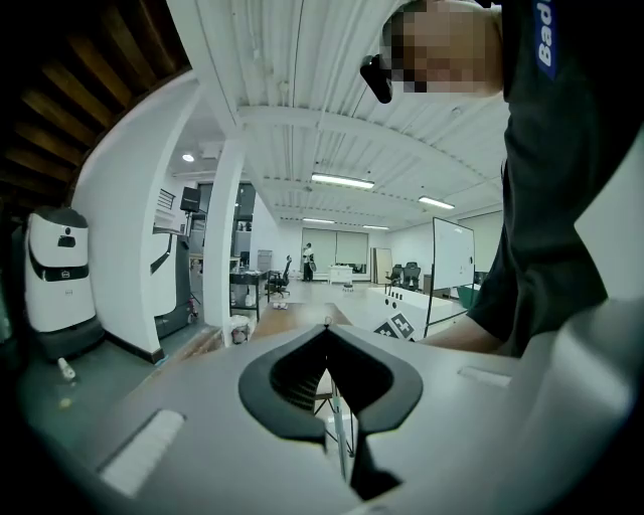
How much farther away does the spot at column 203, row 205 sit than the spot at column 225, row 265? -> 331 centimetres.
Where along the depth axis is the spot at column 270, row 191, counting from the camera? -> 359 centimetres.
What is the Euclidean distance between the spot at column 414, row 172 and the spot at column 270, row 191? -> 330 centimetres.
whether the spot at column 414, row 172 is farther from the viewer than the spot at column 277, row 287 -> No.
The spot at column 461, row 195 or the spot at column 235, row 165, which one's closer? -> The spot at column 235, row 165.
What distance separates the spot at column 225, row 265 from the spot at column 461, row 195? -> 481 centimetres.
